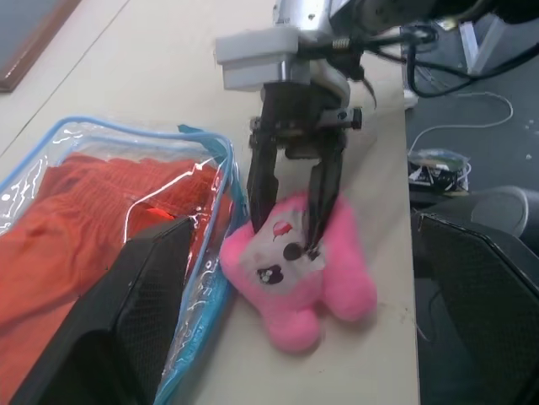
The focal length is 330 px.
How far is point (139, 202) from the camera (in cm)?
25.9
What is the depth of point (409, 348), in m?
0.209
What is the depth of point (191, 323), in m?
0.220
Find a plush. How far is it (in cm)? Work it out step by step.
Pixel: (283, 278)
Endpoints: (248, 300), (358, 238)
Size in the image = sqrt((358 - 248)**2 + (300 - 238)**2) = 126 px
True size ~ 8.4 cm
Distance = focal length * true size / size in the image = 330 * 8.4 / 126 = 22.0 cm
